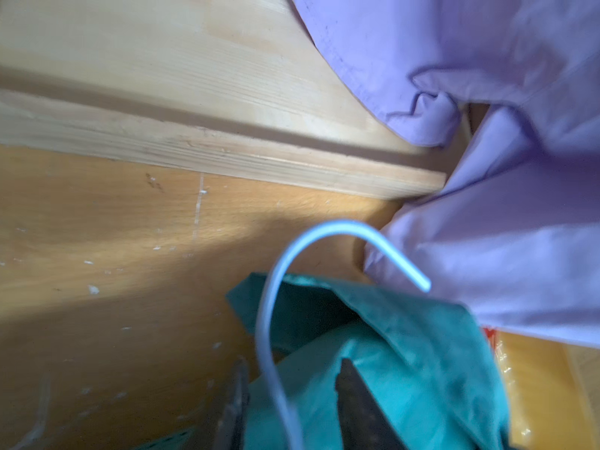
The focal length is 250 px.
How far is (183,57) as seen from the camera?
22.9 centimetres

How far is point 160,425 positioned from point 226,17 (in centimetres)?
34.9

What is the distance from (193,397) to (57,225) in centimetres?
20.3

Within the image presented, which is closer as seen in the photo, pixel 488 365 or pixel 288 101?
pixel 488 365

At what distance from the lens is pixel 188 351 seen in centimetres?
20.8

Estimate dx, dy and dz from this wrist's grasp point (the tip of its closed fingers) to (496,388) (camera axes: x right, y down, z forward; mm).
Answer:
(116, 35, 53)

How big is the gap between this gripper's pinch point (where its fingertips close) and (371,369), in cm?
7.0

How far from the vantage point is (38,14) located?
7.61 inches

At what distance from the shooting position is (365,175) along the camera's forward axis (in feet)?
0.780

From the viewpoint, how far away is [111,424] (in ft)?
0.602

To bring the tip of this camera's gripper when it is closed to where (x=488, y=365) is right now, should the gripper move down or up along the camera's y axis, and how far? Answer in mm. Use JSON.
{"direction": "down", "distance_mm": 25}

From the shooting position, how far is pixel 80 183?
196 millimetres

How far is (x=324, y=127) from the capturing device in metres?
0.274

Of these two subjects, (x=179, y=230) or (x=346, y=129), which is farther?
(x=346, y=129)

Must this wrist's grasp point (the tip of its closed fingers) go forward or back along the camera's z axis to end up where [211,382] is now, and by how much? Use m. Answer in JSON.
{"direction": "back", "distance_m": 0.017}

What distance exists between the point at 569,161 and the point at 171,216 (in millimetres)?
321

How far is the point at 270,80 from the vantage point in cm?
25.8

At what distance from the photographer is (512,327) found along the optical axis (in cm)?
19.1

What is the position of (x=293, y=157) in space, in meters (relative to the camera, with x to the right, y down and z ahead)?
(-0.005, -0.052, 0.208)

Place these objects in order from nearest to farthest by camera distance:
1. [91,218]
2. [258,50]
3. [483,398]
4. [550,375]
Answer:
[483,398] → [91,218] → [258,50] → [550,375]

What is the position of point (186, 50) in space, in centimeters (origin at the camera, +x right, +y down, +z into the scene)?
(-10.6, -15.1, 23.1)

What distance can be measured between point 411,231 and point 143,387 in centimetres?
26.7

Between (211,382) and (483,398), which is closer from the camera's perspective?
(211,382)

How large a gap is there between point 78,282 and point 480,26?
38.5 cm

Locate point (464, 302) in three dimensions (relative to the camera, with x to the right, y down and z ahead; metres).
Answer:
(0.128, 0.057, 0.204)

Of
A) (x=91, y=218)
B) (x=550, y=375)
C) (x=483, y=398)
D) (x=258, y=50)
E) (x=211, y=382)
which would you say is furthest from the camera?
(x=550, y=375)

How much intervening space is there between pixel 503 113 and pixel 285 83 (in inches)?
7.82
